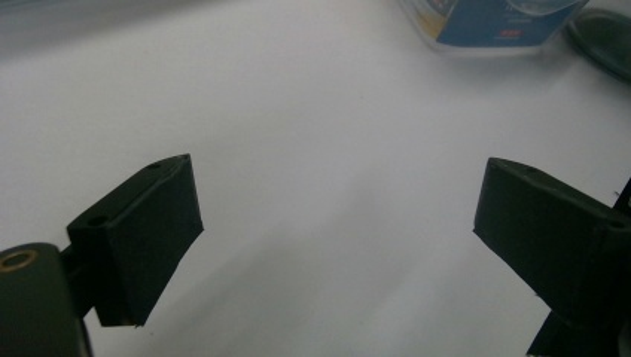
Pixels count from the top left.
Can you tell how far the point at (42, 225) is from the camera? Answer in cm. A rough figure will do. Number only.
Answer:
13
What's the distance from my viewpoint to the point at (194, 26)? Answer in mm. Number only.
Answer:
208
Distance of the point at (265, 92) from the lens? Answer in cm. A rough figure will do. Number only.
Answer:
19
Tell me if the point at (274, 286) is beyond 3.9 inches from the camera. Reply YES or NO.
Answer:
YES.
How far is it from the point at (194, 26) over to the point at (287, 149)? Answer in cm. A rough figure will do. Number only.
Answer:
11
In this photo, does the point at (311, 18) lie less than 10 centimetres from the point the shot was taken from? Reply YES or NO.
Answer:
NO.
